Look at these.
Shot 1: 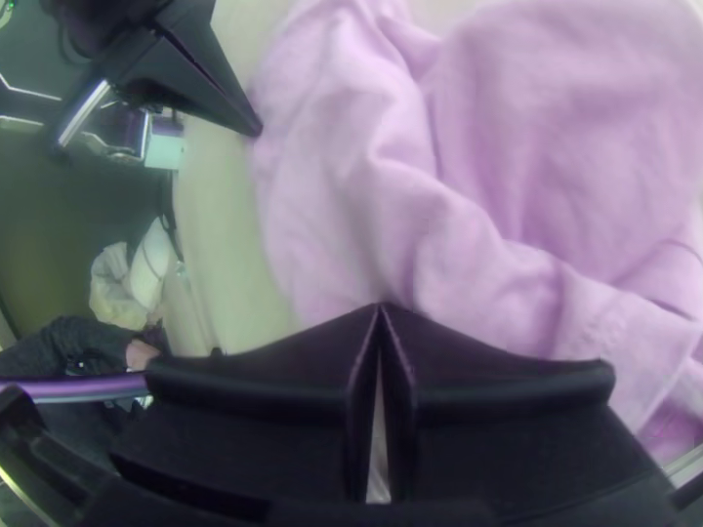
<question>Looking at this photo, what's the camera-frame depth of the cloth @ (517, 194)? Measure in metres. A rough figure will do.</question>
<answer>0.08 meters</answer>
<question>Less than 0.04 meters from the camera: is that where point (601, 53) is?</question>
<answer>No</answer>
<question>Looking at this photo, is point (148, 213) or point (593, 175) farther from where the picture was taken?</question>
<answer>Point (148, 213)</answer>
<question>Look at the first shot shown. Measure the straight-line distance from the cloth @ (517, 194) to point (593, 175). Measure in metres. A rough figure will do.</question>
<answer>0.02 meters</answer>
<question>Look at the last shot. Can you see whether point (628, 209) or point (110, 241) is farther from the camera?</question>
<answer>Point (110, 241)</answer>
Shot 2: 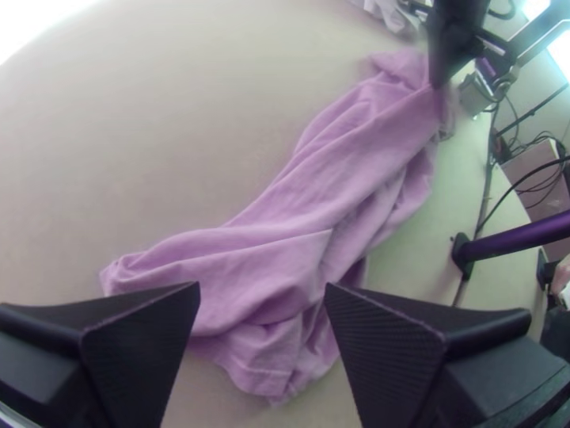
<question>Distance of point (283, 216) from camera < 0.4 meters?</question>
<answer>Yes</answer>
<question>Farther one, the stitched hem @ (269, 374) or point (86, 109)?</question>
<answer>Point (86, 109)</answer>
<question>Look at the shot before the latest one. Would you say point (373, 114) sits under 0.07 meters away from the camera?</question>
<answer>No</answer>
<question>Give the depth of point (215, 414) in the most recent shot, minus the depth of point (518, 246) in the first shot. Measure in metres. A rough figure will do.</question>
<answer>0.11 meters</answer>
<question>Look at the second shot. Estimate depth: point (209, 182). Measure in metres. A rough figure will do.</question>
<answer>0.25 meters</answer>
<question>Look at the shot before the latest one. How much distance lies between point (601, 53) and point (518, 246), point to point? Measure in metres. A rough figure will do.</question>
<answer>0.06 meters</answer>
